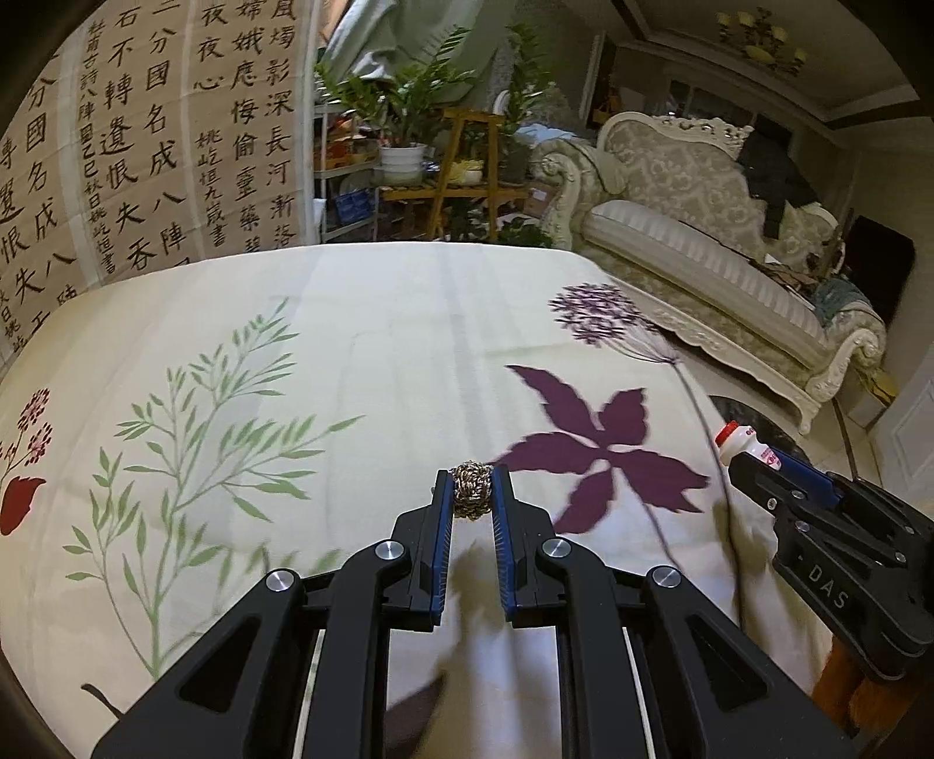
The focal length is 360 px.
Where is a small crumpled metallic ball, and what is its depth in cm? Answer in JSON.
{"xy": [470, 488], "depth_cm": 12.5}
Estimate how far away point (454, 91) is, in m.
1.070
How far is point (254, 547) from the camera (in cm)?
12.8
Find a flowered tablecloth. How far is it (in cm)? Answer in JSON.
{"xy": [351, 362], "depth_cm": 21.9}
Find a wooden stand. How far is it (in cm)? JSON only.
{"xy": [449, 156], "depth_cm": 93.5}
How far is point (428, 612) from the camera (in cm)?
6.2
